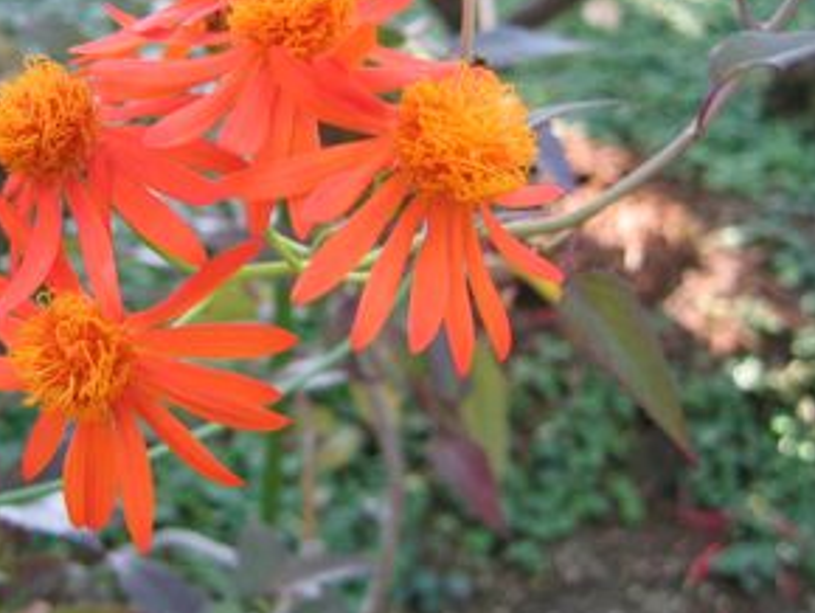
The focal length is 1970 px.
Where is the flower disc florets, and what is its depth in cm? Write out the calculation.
Location: (465, 136)
Edge pixels: (400, 108), (532, 164)
Apparent size = √((532 - 400)² + (164 - 108)²) = 143 px
True size ≈ 1.7 cm
Distance = focal length · true size / apparent size = 1970 · 1.7 / 143 = 23.4 cm
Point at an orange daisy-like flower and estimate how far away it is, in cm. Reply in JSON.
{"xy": [279, 57], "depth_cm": 23.4}
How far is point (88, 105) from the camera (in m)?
0.248
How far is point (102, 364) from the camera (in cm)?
23.5
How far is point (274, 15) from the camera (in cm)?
23.8
